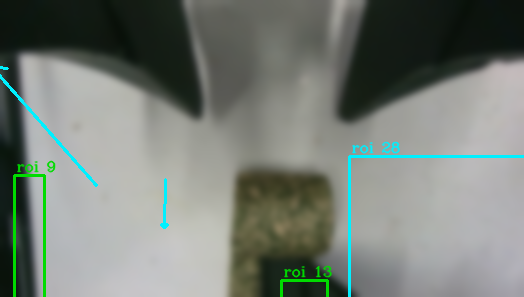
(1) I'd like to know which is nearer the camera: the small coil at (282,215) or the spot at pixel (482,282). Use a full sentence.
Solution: Measured from the camera, the closer of the small coil at (282,215) and the spot at pixel (482,282) is the small coil at (282,215).
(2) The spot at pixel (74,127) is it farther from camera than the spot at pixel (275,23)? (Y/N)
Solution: Y
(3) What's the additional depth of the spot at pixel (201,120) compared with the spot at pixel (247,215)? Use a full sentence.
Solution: Measured from the camera, the spot at pixel (201,120) sits behind the spot at pixel (247,215) by 35 millimetres.
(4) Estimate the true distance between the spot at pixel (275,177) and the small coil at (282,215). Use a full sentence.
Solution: From the spot at pixel (275,177) to the small coil at (282,215) it is 22 millimetres.
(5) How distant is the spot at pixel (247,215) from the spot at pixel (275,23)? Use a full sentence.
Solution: The distance from the spot at pixel (275,23) to the spot at pixel (247,215) is 105 millimetres.
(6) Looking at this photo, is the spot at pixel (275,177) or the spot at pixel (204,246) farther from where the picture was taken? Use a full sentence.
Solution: Between the spot at pixel (275,177) and the spot at pixel (204,246), the more distant from the lens is the spot at pixel (204,246).
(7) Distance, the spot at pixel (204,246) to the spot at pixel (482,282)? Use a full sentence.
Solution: Measured in 3D, the distance from the spot at pixel (204,246) to the spot at pixel (482,282) is 189 millimetres.
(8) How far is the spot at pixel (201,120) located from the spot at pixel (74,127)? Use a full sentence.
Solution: As the crow flies, the spot at pixel (201,120) to the spot at pixel (74,127) is 87 millimetres.
